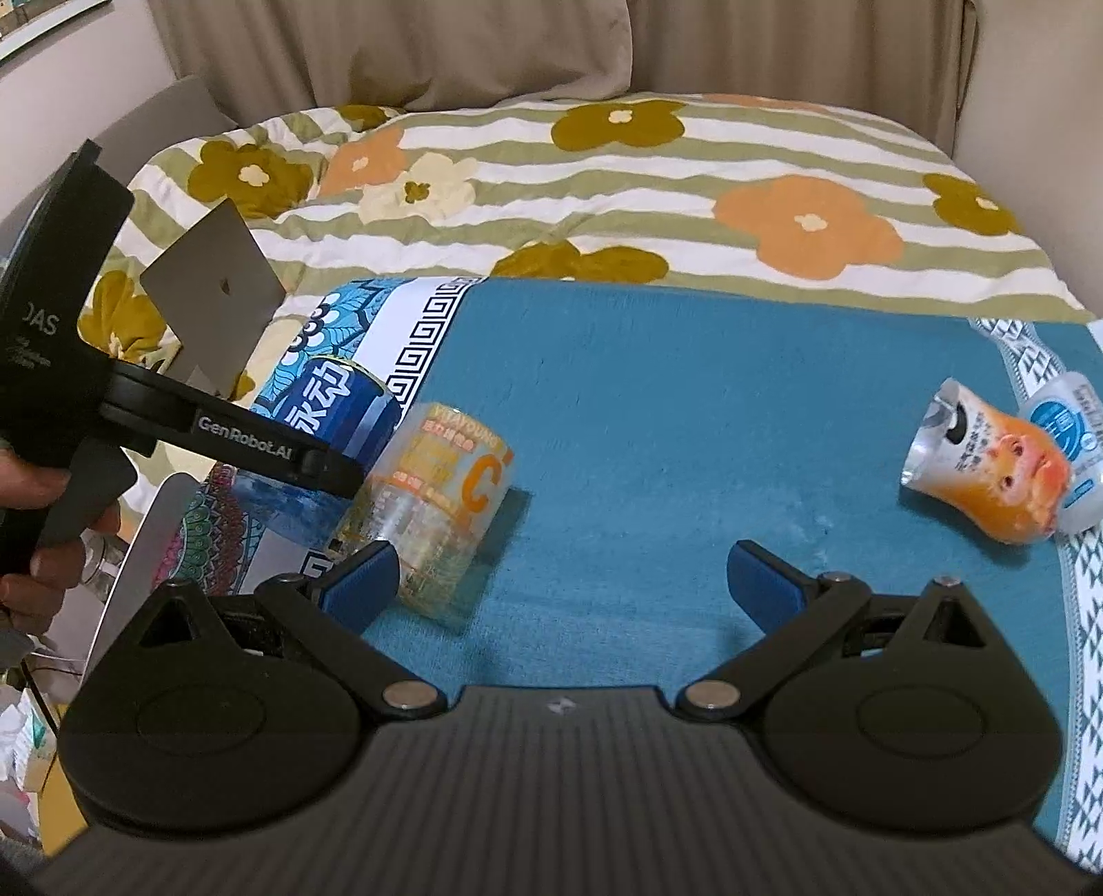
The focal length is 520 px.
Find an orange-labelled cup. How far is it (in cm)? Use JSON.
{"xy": [440, 509], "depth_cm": 19.8}
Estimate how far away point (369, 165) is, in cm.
99.5
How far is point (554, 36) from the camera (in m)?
0.998
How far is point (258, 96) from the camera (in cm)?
114.6
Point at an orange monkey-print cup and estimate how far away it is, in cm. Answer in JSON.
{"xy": [985, 469], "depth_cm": 17.1}
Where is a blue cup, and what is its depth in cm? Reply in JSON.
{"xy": [331, 421], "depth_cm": 23.0}
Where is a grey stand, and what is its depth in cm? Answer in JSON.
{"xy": [214, 304], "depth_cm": 59.5}
